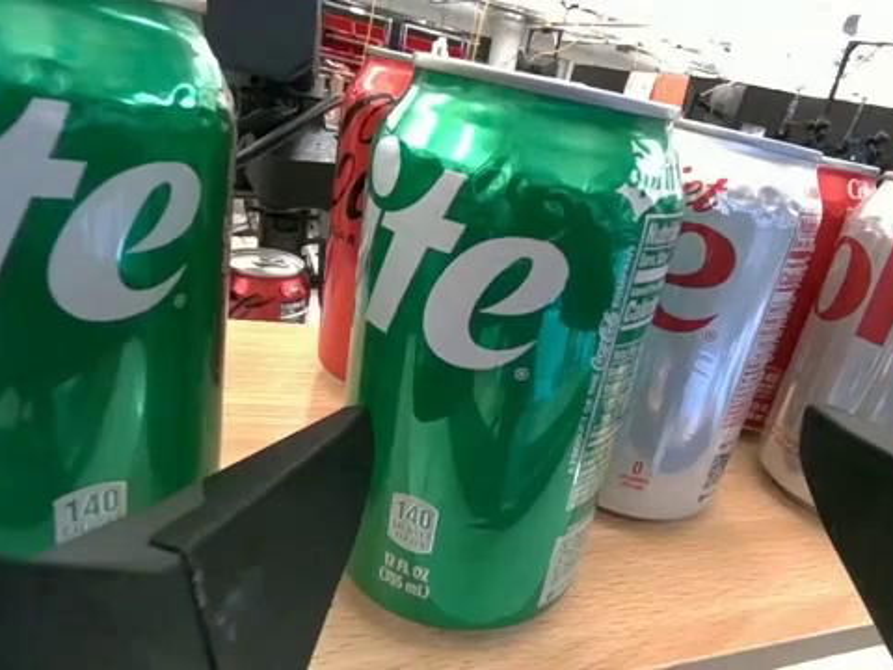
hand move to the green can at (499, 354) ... Left: 16 millimeters, then up: 12 millimeters, then forward: 9 millimeters.
